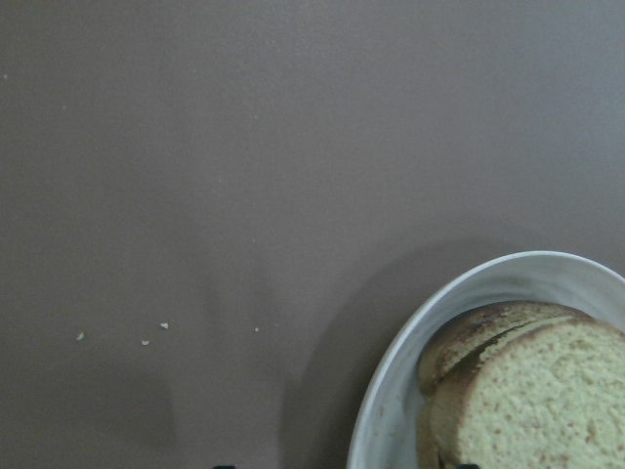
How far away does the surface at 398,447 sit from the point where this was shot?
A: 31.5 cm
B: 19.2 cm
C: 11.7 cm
B: 19.2 cm

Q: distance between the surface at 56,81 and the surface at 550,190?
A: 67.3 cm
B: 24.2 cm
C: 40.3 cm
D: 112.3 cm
B: 24.2 cm

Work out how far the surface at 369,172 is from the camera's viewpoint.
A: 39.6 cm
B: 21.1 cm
B: 21.1 cm

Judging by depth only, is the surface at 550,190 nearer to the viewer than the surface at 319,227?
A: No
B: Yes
A: No

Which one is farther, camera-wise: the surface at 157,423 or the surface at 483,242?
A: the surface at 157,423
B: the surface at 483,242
B: the surface at 483,242

